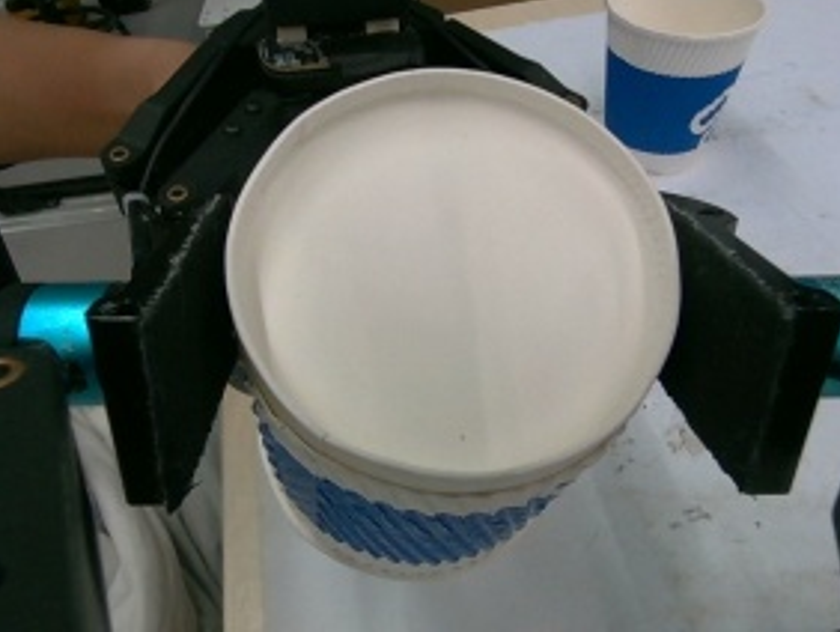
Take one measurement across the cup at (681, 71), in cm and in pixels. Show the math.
Physical size ≈ 6.9 cm
Edges: (609, 41), (729, 92)
Size in pixels = √((729 − 609)² + (92 − 41)²) = 130 px
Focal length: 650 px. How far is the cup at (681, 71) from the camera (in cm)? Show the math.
Depth = focal length × physical size ÷ size in pixels = 650 × 6.9 ÷ 130 = 34.5 cm
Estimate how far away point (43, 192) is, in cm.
145.7
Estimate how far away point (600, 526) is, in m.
0.240
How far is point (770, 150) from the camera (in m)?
0.391
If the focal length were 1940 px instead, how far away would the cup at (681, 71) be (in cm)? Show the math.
Depth = focal length × physical size ÷ size in pixels = 1940 × 6.9 ÷ 130 = 103.0 cm
